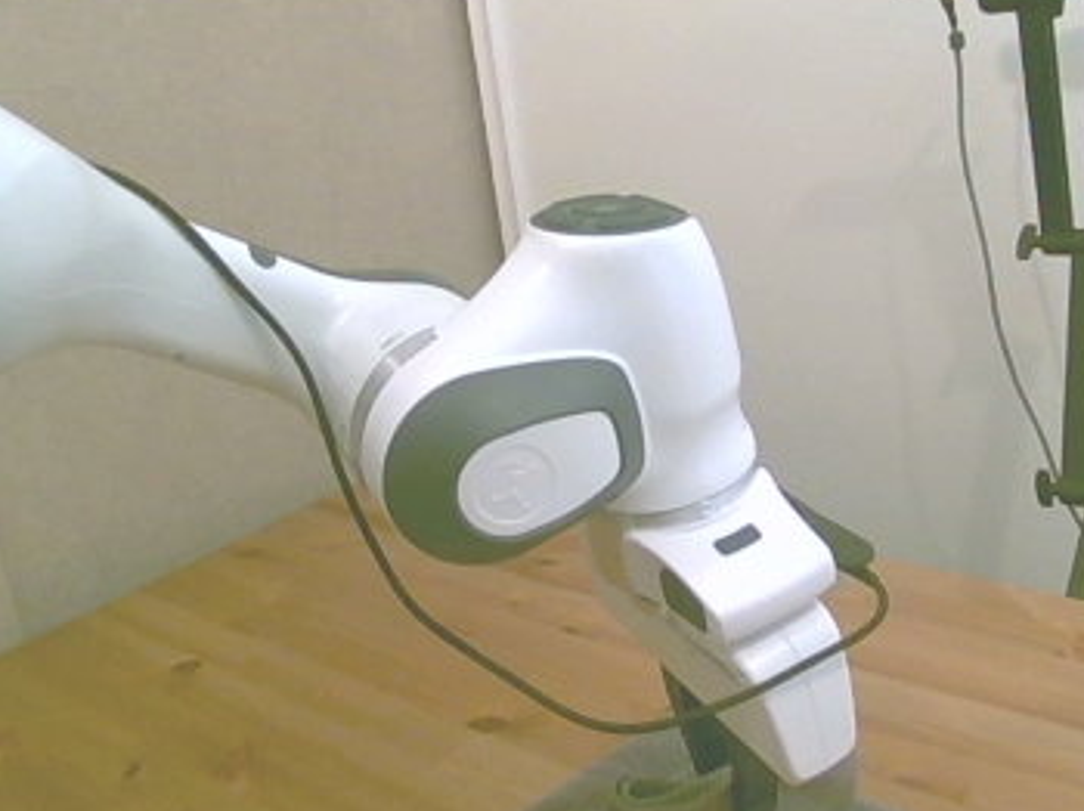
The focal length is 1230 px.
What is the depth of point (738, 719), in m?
0.564
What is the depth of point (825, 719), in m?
0.523
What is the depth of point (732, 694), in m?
0.560
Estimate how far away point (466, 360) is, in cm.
48.5
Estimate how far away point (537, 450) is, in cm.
48.0
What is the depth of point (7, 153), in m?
0.394
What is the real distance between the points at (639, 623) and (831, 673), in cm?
14.1
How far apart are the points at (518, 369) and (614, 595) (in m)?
0.223
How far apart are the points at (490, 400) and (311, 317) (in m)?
0.130
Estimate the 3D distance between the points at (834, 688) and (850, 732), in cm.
2.4
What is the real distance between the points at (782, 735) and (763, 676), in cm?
2.9
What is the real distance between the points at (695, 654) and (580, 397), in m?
0.172
